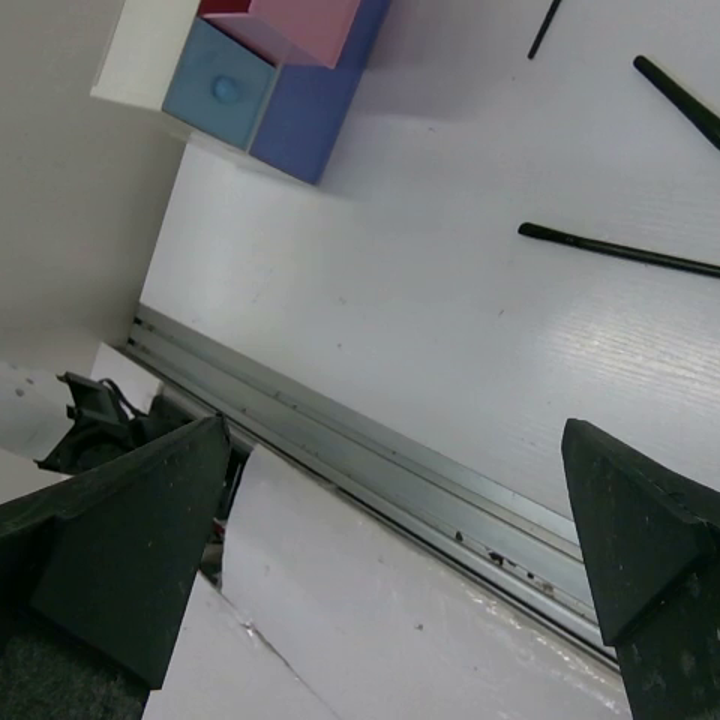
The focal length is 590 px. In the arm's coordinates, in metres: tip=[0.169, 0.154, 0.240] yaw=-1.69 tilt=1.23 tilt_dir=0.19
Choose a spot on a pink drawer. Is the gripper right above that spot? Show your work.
Pink drawer: at (290, 30)
Spot straight below the gripper: (680, 469)
Error right in the picture: about -0.193 m
Error up in the picture: about 0.306 m
Picture right, in the arm's axes = (cos(yaw), sin(yaw)) = (cos(-1.69), sin(-1.69)) = (-0.119, -0.993)
Picture up, in the arm's axes = (-sin(yaw), cos(yaw)) = (0.993, -0.119)
Move = error right * picture right + error up * picture up = -0.193 * (-0.119, -0.993) + 0.306 * (0.993, -0.119) = (0.327, 0.155) m
New position = tip + move = (0.169, 0.154) + (0.327, 0.155) = (0.496, 0.309) m
Distance to move = sqrt(0.327^2 + 0.155^2) = 0.362 m
Lined up (within 0.02 m)? 0.362 >= 0.02, so no
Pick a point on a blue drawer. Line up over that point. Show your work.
Blue drawer: at (219, 86)
Spot straight below the gripper: (680, 469)
Error right in the picture: about -0.280 m
Error up in the picture: about 0.305 m
Picture right, in the arm's axes = (cos(yaw), sin(yaw)) = (cos(-1.69), sin(-1.69)) = (-0.119, -0.993)
Picture up, in the arm's axes = (-sin(yaw), cos(yaw)) = (0.993, -0.119)
Move = error right * picture right + error up * picture up = -0.280 * (-0.119, -0.993) + 0.305 * (0.993, -0.119) = (0.336, 0.242) m
New position = tip + move = (0.169, 0.154) + (0.336, 0.242) = (0.505, 0.396) m
Distance to move = sqrt(0.336^2 + 0.242^2) = 0.414 m
Already lined up (within 0.02 m)? 0.414 >= 0.02, so no
